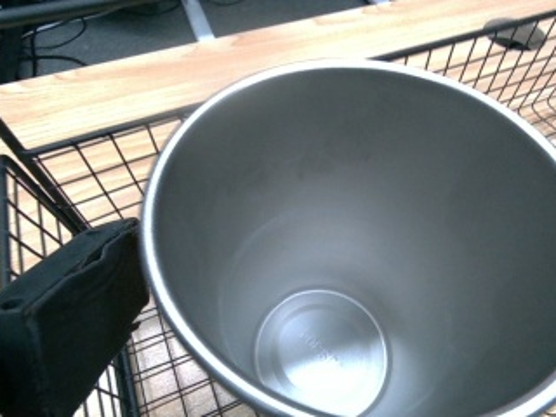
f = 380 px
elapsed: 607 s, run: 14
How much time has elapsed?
607 s
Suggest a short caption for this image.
Metal cup in a black wire basket
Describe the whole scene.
A round, empty metal container with a shiny rim is seen from above, sitting in or over a black wire basket. Below and behind the basket is a light wood-grain surface, with dark cables on a grey floor at the upper left. A dark gripper finger is next to the container's rim on the left.
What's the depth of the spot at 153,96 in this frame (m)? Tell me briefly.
From the viewpoint of this photo, the spot at 153,96 is 0.265 m away.
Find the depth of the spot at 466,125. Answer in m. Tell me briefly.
The depth of the spot at 466,125 is 0.090 m.
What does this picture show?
It shows a view down into an empty stainless-steel cup, with a black wire basket around it and a dark gripper finger at its side.
